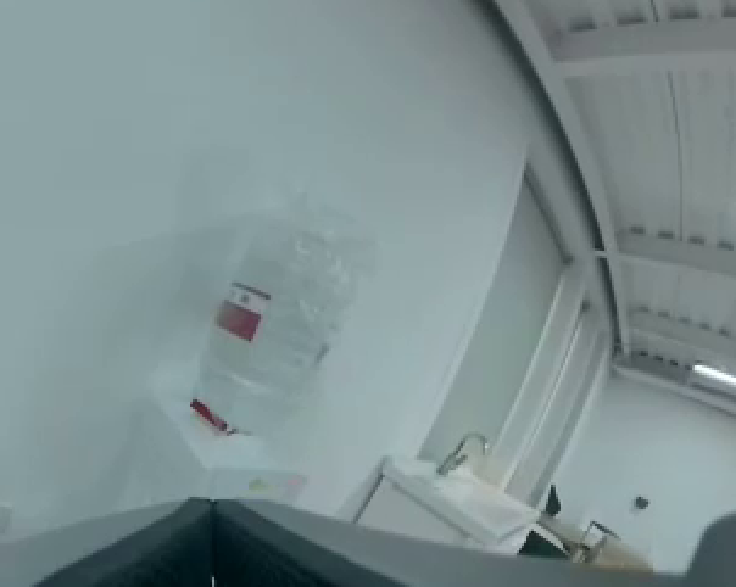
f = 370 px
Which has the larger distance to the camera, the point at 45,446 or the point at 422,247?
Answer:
the point at 422,247
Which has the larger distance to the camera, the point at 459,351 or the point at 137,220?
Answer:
the point at 459,351
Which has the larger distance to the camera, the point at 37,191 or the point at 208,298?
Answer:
the point at 208,298
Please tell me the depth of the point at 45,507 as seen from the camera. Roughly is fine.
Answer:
0.57 metres
